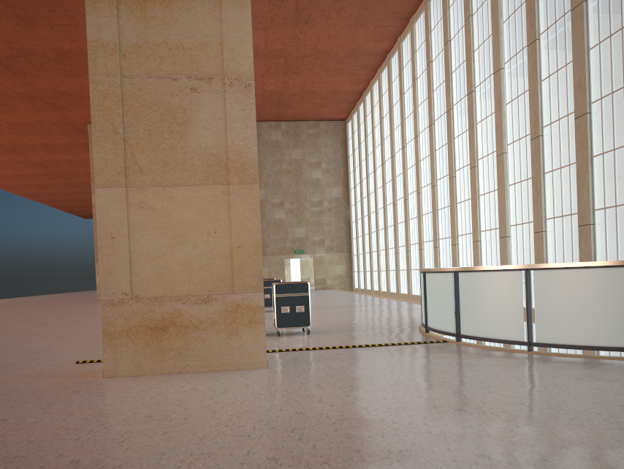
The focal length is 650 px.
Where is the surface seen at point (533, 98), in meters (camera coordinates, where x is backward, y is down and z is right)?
(-24.42, -5.05, 8.25)

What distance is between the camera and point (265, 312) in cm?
3096

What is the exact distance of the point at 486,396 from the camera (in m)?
8.59

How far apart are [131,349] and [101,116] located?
171 inches

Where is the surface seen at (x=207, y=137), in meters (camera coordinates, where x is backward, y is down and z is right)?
(-12.45, -1.82, -1.98)

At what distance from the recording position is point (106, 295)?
1205cm

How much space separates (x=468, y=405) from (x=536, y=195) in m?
17.7

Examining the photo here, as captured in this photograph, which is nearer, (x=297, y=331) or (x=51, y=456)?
(x=51, y=456)

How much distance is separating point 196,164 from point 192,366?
12.5 ft

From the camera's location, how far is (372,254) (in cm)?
5642

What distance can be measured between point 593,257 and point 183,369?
558 inches

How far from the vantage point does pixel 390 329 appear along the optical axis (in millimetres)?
19025

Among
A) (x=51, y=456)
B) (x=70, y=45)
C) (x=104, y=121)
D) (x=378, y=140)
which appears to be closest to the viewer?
(x=51, y=456)

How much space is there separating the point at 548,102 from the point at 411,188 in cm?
1942

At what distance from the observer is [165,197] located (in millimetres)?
12296

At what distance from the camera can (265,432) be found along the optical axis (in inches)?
283

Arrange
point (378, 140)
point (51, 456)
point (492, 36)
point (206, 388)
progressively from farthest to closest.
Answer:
point (378, 140), point (492, 36), point (206, 388), point (51, 456)

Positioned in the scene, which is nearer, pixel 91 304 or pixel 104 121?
pixel 104 121

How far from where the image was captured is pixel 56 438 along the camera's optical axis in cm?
738

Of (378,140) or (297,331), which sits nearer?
(297,331)

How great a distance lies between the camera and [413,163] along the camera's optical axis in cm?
4209

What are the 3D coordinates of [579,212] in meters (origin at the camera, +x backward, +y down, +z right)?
(-21.11, -0.71, 8.74)

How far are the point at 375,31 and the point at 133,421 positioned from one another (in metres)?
39.0
